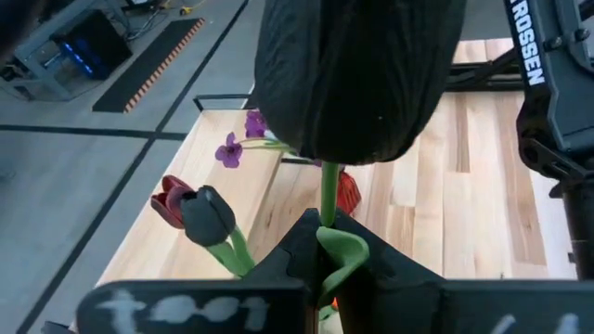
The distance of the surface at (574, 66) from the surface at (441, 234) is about 289 mm.
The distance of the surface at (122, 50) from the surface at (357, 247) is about 3469 mm.
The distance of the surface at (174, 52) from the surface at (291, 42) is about 3142 mm.
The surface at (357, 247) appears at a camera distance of 73 mm.
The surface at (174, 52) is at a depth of 2783 mm.
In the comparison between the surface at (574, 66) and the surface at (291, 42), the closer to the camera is the surface at (291, 42).
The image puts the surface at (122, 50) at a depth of 2860 mm.
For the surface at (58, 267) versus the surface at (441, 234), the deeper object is the surface at (58, 267).
